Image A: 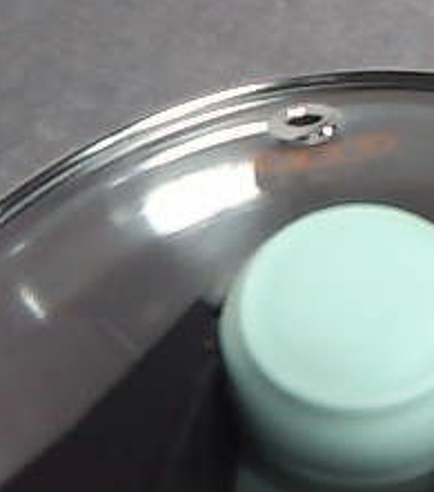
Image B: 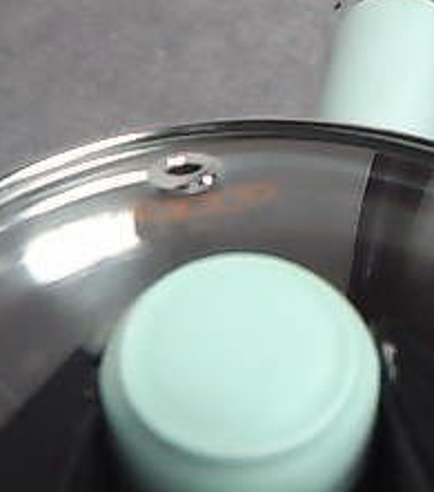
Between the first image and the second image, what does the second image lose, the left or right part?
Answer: Left.
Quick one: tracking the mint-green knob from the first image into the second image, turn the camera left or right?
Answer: Left.
